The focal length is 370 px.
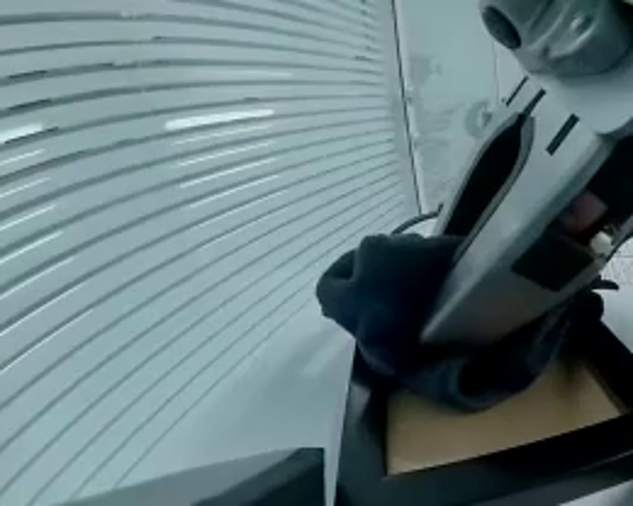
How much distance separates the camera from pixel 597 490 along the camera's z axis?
0.056 m

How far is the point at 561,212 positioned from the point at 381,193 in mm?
598

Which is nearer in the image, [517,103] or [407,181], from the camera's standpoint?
[517,103]

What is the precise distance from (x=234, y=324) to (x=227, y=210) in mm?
123

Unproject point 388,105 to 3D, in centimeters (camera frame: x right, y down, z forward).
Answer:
(12.2, -28.7, 69.5)

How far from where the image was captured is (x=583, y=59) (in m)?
0.076

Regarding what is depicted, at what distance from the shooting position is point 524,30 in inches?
4.01

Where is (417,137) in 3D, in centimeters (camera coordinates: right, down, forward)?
(19.9, -24.9, 75.5)

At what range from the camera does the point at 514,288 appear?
4.20 inches

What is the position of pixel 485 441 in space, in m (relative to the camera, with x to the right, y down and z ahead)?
(0.038, 0.048, 0.079)

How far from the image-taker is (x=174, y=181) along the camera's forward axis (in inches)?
15.25

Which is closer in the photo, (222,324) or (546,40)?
(546,40)

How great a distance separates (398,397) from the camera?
13.7 cm

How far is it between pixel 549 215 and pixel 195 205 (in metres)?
0.371

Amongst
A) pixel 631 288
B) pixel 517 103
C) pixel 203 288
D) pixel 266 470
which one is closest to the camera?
pixel 266 470

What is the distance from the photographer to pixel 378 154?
0.673 metres

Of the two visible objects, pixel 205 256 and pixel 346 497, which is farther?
pixel 205 256

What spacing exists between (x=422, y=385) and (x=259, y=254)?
35.9cm

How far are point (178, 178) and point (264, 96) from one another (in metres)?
0.152

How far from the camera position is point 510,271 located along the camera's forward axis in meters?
0.104

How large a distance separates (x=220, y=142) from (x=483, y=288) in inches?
14.76

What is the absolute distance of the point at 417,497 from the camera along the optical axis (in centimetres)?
7.0

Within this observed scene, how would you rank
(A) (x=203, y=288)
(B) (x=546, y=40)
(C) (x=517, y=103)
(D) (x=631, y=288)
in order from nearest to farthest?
(B) (x=546, y=40) < (C) (x=517, y=103) < (D) (x=631, y=288) < (A) (x=203, y=288)
